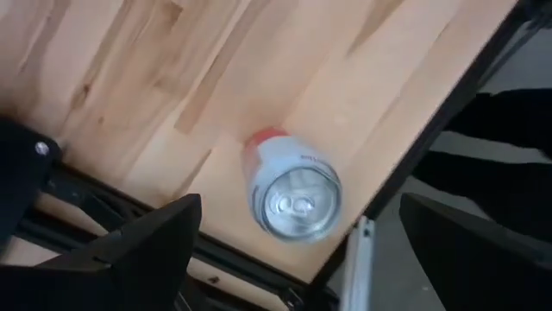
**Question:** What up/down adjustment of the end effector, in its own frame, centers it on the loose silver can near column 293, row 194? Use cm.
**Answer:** Move 2.9 cm down.

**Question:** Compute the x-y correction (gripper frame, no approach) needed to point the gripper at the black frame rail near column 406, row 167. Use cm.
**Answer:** Move 14.5 cm right and 7.0 cm down.

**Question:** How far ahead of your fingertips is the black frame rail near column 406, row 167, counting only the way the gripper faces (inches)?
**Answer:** About 8.5 in, forward only.

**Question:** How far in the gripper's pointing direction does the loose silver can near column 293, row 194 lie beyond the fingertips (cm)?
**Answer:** 6.6 cm in the pointing direction.

